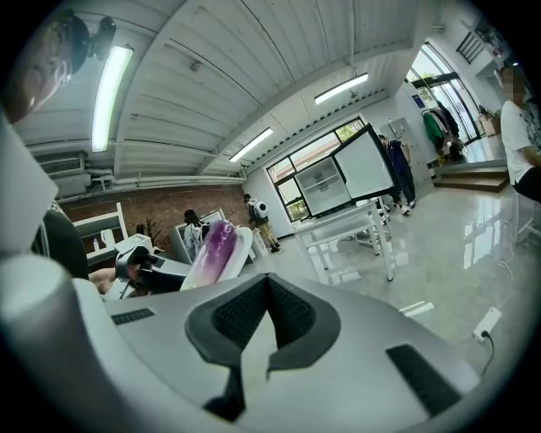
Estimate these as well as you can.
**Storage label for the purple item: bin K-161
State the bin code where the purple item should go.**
Bin K-161

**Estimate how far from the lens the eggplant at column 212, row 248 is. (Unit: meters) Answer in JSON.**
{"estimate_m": 0.18}

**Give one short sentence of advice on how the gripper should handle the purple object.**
Grip it gently around its middle so it isn't squashed or dropped.

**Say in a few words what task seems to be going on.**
Handling a purple and white item

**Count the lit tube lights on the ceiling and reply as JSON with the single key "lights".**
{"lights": 3}

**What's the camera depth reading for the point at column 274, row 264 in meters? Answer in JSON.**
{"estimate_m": 2.67}

